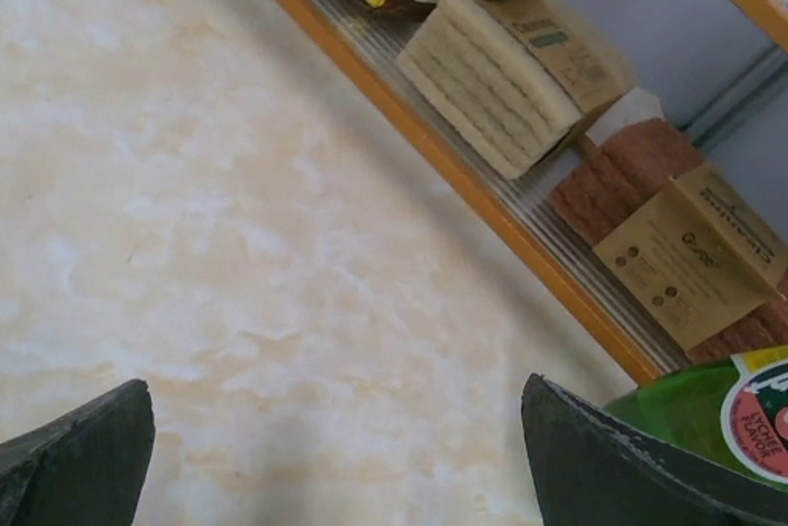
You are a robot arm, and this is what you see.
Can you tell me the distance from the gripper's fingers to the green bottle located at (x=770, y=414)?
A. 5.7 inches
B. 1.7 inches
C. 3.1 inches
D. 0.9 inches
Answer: A. 5.7 inches
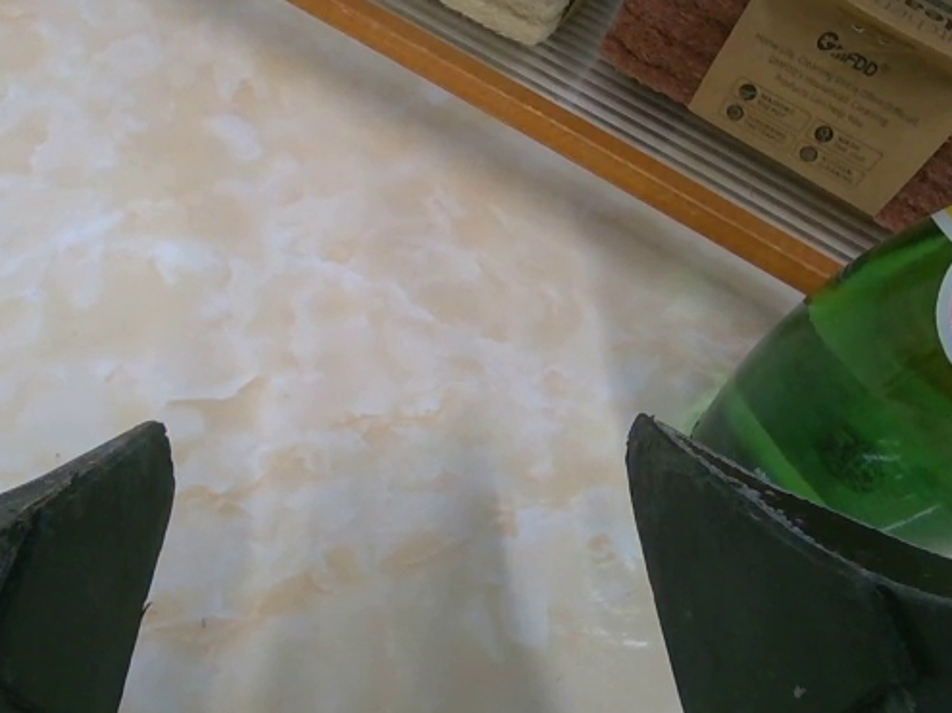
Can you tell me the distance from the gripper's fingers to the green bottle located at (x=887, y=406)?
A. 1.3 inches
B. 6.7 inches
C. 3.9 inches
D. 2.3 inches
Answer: C. 3.9 inches
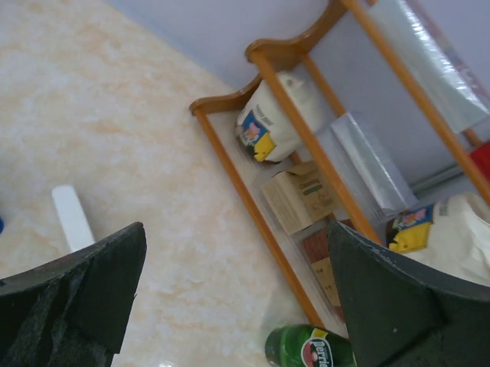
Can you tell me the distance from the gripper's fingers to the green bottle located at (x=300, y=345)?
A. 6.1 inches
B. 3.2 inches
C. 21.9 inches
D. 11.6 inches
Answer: D. 11.6 inches
